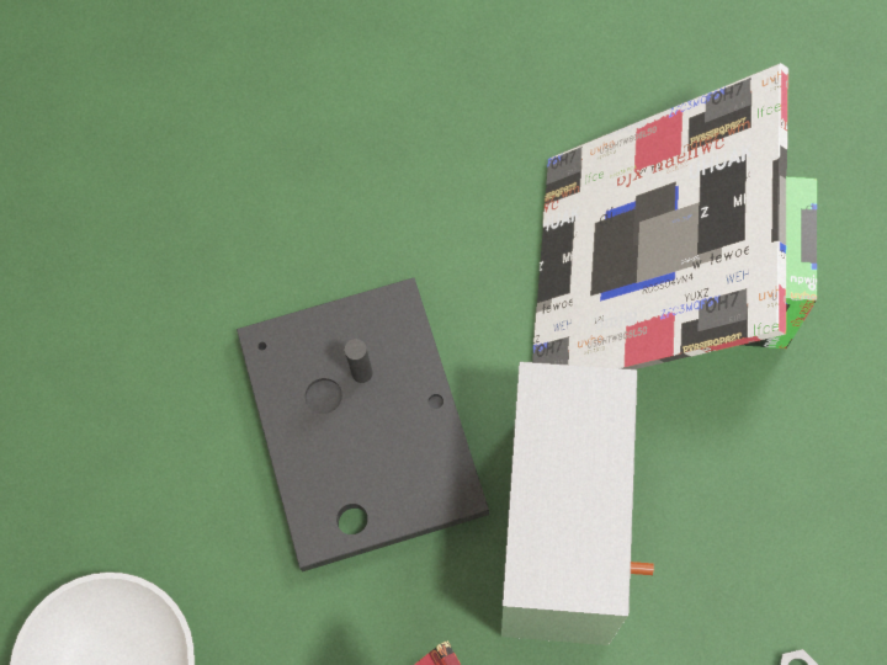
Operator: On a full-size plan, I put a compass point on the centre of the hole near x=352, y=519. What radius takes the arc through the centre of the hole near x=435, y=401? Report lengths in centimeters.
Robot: 8.3 cm
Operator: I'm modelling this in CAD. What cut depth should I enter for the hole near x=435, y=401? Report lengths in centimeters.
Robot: 0.4 cm
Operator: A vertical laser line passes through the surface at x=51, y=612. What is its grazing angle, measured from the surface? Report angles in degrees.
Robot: 22°
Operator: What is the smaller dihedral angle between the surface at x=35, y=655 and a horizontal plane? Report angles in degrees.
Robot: 59°
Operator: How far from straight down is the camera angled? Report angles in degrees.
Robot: 21°
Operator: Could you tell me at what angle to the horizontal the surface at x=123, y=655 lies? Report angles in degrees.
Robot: 0°
